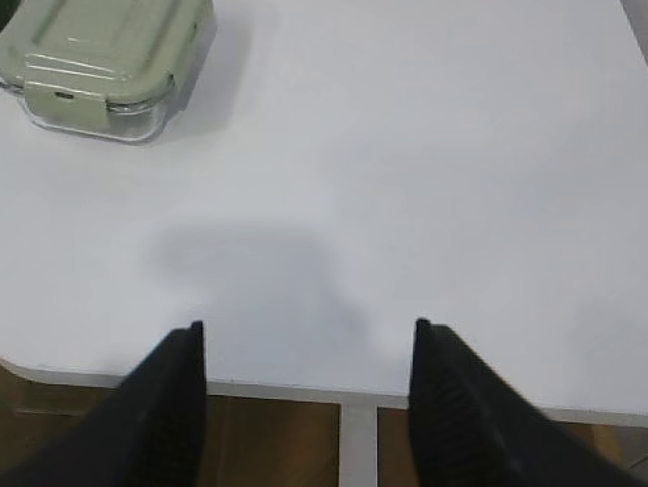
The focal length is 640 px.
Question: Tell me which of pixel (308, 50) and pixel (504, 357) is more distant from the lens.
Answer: pixel (308, 50)

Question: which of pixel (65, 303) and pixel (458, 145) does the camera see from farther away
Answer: pixel (458, 145)

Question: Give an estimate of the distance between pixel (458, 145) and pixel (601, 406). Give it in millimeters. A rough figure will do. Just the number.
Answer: 185

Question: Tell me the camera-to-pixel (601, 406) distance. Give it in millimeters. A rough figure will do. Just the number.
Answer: 340

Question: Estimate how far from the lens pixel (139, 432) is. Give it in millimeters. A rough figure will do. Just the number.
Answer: 82

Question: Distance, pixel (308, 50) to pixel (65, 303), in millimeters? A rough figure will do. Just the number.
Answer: 251

